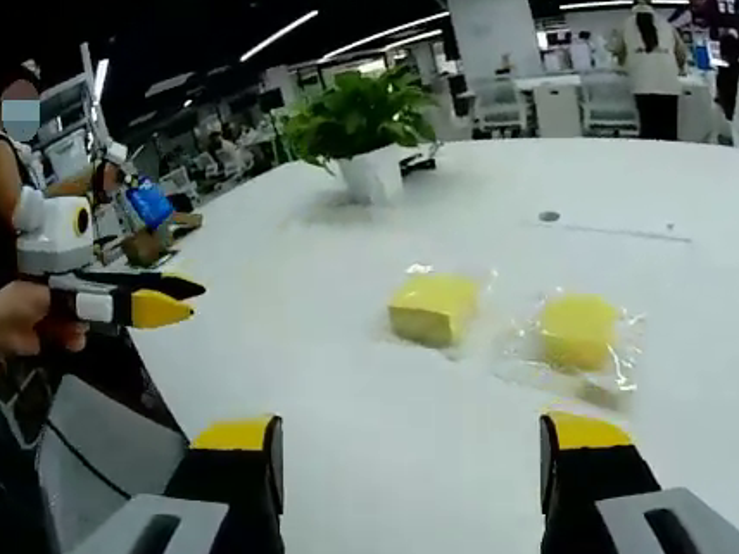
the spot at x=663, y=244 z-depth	16 in.
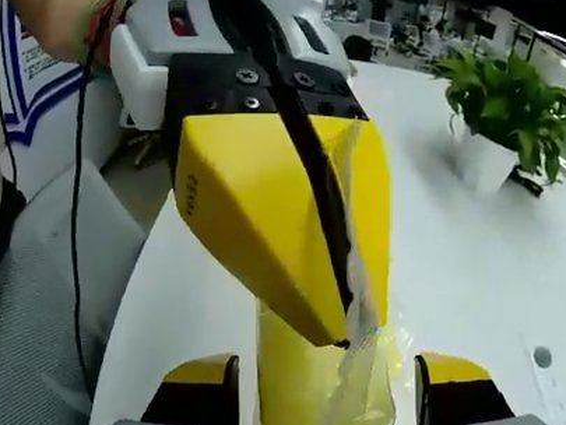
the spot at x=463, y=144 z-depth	23 in.
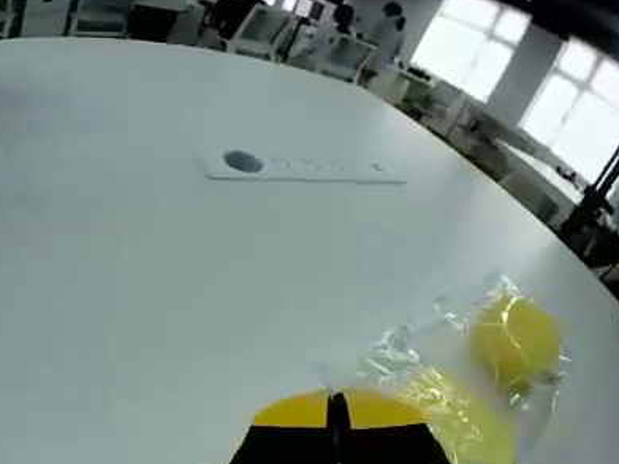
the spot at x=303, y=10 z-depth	121 in.
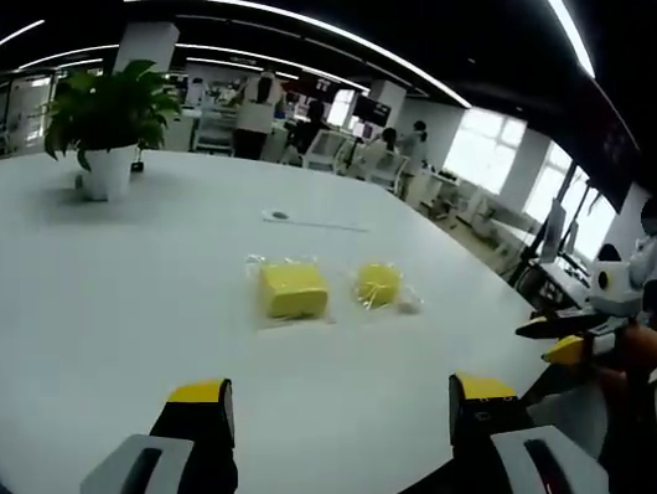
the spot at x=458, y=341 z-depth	16 in.
